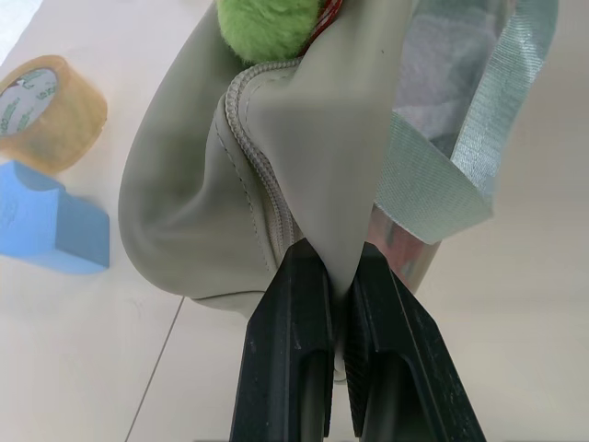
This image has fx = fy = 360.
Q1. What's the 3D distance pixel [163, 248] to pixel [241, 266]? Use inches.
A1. 0.9 inches

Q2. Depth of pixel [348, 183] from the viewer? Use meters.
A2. 0.066 meters

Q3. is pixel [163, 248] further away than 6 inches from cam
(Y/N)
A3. N

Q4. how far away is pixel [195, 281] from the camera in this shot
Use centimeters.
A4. 12.0 centimeters

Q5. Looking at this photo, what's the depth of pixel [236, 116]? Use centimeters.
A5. 8.0 centimeters

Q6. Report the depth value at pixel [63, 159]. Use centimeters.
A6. 34.1 centimeters

